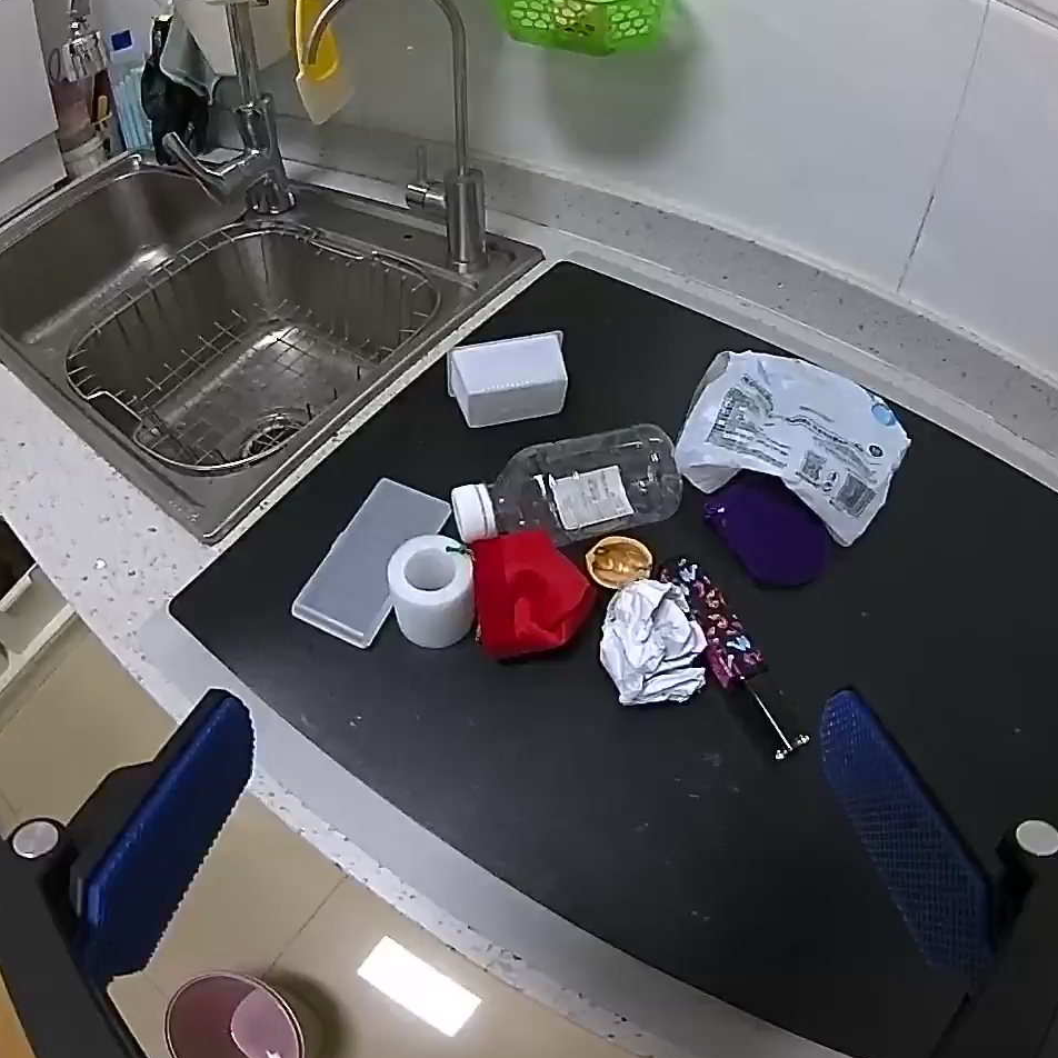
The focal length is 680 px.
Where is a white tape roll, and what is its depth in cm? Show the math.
Pixel: (430, 568)
Edges: (428, 535), (433, 647)
Size in pixels = √((433 − 428)² + (647 − 535)²) = 112 px
Actual size ≈ 5.9 cm
Distance = focal length × actual size ÷ size in pixels = 680 × 5.9 ÷ 112 = 35.8 cm
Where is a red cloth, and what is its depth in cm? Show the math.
Pixel: (535, 598)
Edges: (521, 532), (542, 650)
Size in pixels = √((542 − 521)² + (650 − 532)²) = 120 px
Actual size ≈ 6.0 cm
Distance = focal length × actual size ÷ size in pixels = 680 × 6.0 ÷ 120 = 34.0 cm
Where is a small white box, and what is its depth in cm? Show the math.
Pixel: (498, 382)
Edges: (449, 390), (566, 371)
Size in pixels = √((566 − 449)² + (390 − 371)²) = 119 px
Actual size ≈ 7.8 cm
Distance = focal length × actual size ÷ size in pixels = 680 × 7.8 ÷ 119 = 44.6 cm
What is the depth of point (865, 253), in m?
0.485
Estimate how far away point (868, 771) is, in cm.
8.9
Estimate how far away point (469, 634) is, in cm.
36.5
